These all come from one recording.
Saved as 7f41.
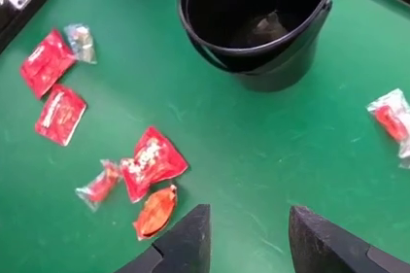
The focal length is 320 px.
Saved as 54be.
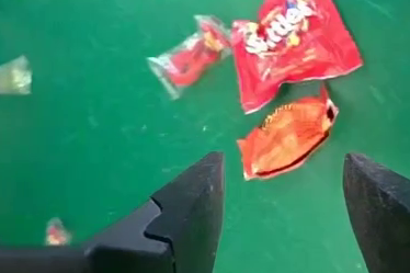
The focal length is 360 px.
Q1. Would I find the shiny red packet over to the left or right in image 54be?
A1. Right

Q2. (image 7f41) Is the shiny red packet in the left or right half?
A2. Left

